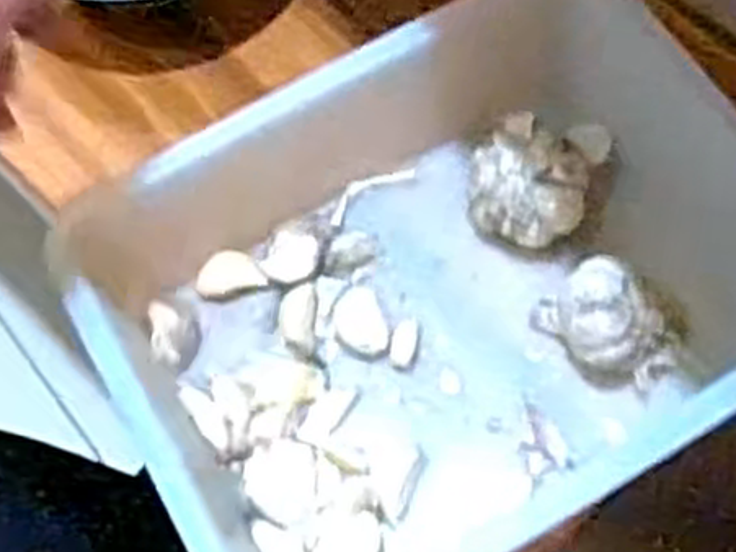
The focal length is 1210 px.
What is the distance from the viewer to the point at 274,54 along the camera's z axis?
23.91 inches

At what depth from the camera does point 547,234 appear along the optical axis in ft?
1.70

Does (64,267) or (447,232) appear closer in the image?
(64,267)

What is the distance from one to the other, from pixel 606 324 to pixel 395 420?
0.10m

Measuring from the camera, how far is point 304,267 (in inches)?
21.08

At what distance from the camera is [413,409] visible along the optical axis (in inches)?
20.25

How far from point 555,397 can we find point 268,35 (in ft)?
0.78

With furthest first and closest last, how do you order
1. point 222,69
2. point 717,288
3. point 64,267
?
point 222,69 > point 717,288 > point 64,267

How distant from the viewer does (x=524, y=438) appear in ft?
1.65

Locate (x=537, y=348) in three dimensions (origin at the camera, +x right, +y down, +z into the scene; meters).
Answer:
(0.073, 0.031, 0.524)

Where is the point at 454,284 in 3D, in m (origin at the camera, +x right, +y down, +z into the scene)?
(0.039, 0.004, 0.539)

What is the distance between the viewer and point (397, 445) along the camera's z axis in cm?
50.6

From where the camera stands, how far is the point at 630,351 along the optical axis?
1.624ft

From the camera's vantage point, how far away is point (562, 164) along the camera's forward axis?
1.705ft

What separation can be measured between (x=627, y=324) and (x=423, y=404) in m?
0.09

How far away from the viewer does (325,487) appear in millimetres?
493

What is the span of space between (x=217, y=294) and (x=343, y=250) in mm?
59

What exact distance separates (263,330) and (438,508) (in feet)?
0.36

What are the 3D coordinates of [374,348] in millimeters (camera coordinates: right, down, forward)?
(3, 31, 524)

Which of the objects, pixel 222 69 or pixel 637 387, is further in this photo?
pixel 222 69

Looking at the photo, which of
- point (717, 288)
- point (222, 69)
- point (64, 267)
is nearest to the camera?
point (64, 267)
